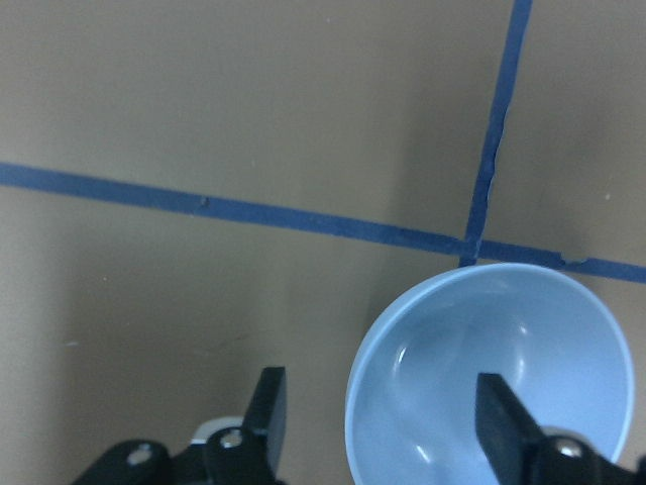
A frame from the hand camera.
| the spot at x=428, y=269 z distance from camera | 10 inches |
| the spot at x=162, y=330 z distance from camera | 9 inches |
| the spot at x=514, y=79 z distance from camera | 9 inches |
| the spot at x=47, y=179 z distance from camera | 8 inches |
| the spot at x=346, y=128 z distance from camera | 9 inches |
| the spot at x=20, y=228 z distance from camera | 8 inches |
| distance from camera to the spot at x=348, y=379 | 10 inches |
